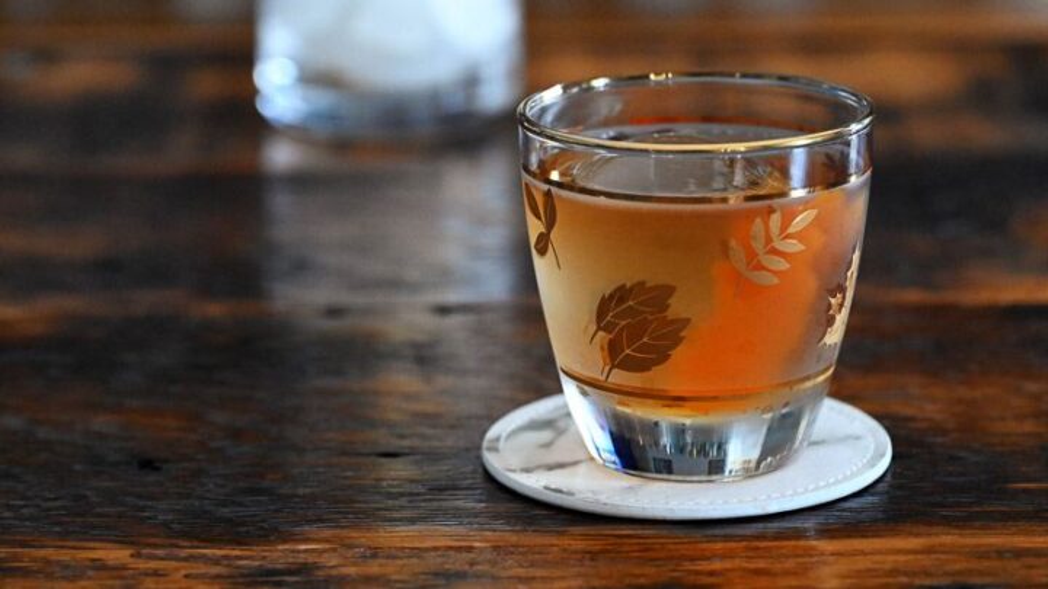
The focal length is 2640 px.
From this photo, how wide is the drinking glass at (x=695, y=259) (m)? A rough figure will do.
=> around 0.08 m
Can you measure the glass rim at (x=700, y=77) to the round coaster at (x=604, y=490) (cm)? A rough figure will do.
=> around 12 cm
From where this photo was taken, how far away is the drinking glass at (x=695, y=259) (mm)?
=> around 615 mm
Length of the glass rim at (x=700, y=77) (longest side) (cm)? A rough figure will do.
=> around 9 cm
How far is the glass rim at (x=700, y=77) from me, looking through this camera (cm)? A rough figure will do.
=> around 69 cm
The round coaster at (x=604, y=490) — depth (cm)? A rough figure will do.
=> around 63 cm
